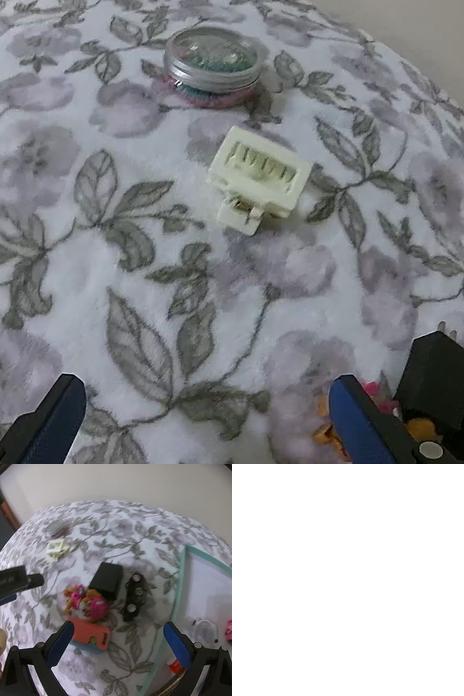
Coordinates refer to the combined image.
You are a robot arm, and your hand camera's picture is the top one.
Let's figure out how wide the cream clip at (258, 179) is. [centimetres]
~5.0 centimetres
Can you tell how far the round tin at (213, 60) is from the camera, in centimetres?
~19.7 centimetres
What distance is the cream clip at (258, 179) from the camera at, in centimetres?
~17.9 centimetres
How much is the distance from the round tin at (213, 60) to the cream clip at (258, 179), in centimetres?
~9.7 centimetres
